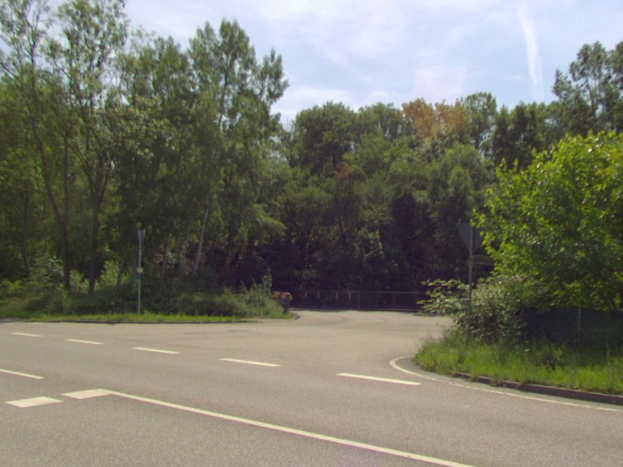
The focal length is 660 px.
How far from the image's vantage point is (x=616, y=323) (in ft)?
38.3

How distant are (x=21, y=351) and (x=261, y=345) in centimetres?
565

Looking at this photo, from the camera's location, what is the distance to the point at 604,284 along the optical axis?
12.7 meters

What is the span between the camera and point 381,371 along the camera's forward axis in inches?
450

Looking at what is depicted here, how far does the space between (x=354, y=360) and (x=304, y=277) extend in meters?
30.9

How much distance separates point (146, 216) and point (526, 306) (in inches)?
870

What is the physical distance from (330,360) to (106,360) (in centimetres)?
437

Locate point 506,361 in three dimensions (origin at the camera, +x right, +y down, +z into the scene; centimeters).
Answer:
(330, 211, 1114)

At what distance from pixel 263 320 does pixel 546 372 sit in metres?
21.9

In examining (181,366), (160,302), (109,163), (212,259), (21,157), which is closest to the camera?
(181,366)

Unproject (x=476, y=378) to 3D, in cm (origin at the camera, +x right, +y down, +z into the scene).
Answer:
(257, 220, 1025)

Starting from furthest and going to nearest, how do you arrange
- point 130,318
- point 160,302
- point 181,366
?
point 160,302 → point 130,318 → point 181,366

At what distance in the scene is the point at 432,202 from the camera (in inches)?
1628

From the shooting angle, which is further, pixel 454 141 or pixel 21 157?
pixel 454 141

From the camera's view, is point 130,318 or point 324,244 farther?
point 324,244

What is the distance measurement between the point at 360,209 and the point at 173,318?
72.7ft

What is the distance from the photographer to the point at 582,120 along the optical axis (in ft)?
173

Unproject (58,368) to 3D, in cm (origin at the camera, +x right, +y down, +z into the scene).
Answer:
(-418, 218, 1095)

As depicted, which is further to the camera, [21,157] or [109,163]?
[21,157]

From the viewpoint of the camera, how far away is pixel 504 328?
14.3 metres

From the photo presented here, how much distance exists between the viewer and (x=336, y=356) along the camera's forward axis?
584 inches

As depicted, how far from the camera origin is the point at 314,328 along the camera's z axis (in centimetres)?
2622

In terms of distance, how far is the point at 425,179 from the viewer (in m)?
45.0
